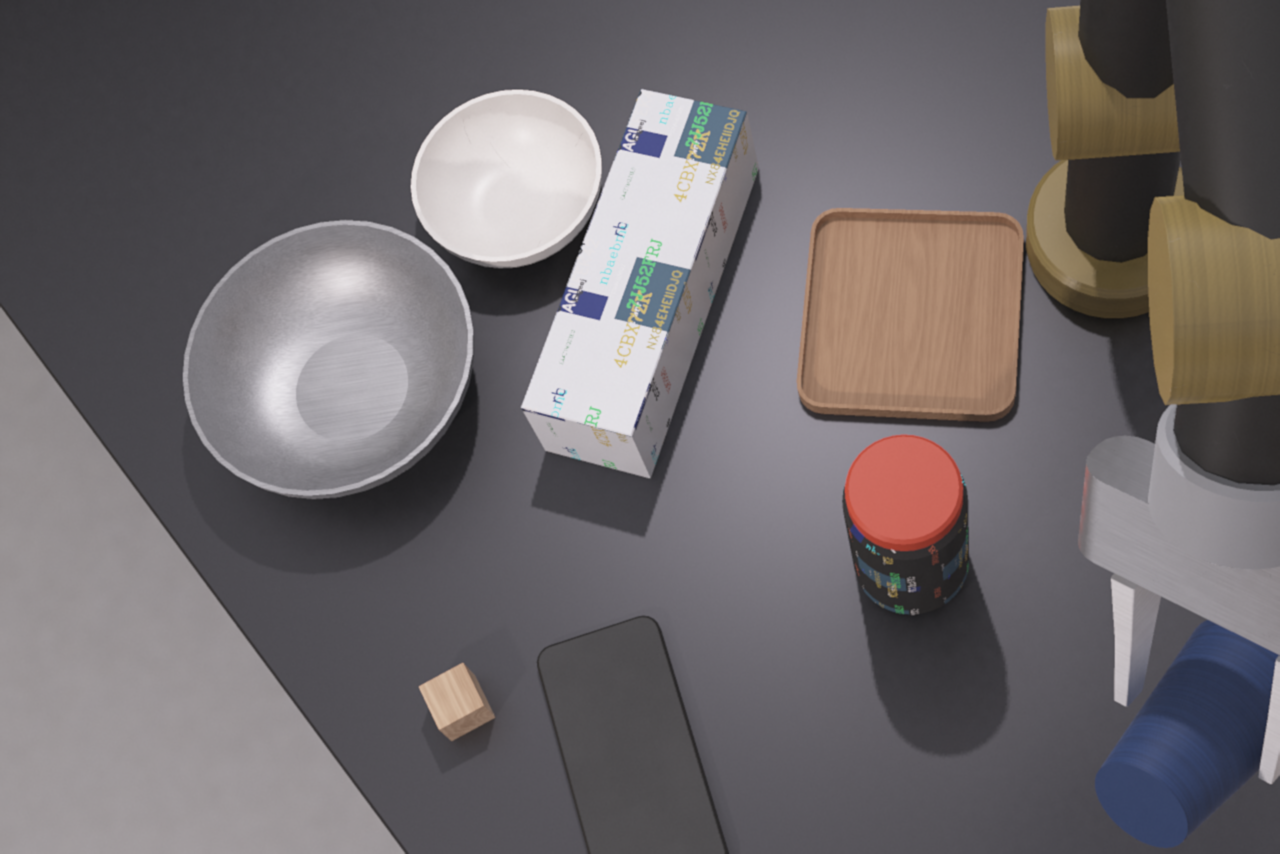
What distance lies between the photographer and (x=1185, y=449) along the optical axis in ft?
2.54

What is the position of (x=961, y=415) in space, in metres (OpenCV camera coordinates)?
(0.190, -0.007, 1.153)

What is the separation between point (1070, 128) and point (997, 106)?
9.76 inches

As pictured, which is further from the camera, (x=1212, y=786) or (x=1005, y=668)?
(x=1005, y=668)

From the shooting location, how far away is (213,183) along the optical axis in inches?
51.48

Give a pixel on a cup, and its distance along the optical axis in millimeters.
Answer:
(1191, 738), 869 millimeters

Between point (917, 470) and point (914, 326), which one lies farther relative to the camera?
point (914, 326)

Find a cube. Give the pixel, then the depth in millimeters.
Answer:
(456, 702), 1115 millimeters

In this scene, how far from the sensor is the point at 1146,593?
86.9cm

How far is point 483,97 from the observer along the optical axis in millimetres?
1247

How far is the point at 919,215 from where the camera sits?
120.5 cm

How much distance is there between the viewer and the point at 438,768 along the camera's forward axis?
44.57 inches

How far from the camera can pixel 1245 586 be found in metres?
0.81

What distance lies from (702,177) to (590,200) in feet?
0.26

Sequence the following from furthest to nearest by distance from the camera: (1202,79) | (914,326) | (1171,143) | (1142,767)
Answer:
1. (914,326)
2. (1171,143)
3. (1142,767)
4. (1202,79)

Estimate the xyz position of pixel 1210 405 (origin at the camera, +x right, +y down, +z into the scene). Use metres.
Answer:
(0.219, -0.008, 0.750)

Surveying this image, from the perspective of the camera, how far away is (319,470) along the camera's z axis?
3.946 feet

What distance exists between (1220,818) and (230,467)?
59.7 centimetres

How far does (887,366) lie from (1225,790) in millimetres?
381
